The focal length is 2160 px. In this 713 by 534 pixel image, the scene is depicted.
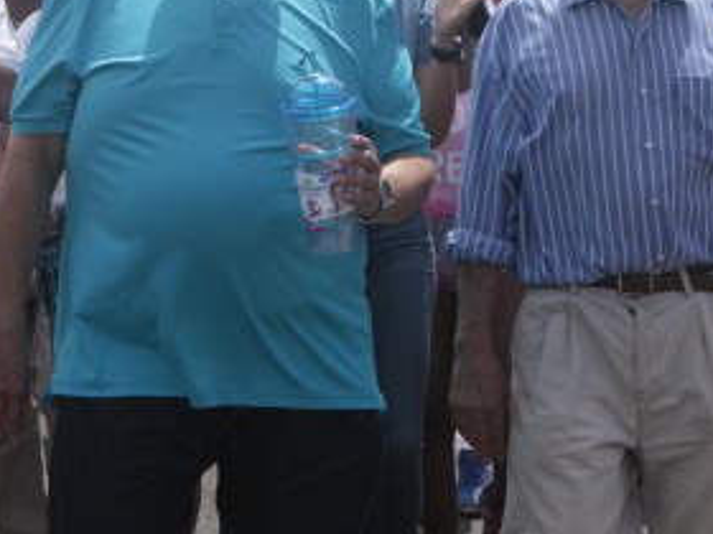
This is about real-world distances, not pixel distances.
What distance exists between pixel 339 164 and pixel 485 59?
1.07m

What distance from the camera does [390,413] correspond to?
5468 millimetres

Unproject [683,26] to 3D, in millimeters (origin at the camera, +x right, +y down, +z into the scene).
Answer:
(741, -546, 4912)

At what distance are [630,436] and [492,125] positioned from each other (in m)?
0.77

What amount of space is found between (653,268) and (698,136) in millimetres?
313

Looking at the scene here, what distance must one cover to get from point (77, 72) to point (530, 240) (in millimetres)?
1223

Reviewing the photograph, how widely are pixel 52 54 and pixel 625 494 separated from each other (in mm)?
1645

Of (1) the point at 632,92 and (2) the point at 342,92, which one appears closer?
(2) the point at 342,92

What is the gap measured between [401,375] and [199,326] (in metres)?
1.43

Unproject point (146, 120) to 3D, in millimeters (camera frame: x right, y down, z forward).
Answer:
(-403, -281, 4132)

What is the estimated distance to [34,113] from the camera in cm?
429

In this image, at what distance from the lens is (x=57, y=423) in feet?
14.0

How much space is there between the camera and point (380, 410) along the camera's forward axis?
4.32 m

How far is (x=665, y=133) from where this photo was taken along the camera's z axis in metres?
4.81

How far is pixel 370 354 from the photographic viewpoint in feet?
14.2

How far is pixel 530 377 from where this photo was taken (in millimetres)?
4915

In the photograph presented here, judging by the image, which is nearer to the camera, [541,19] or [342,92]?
[342,92]

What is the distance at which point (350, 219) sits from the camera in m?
4.13

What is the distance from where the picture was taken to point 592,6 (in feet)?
16.0

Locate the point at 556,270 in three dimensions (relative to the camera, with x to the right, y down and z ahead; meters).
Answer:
(0.45, 0.01, 4.88)
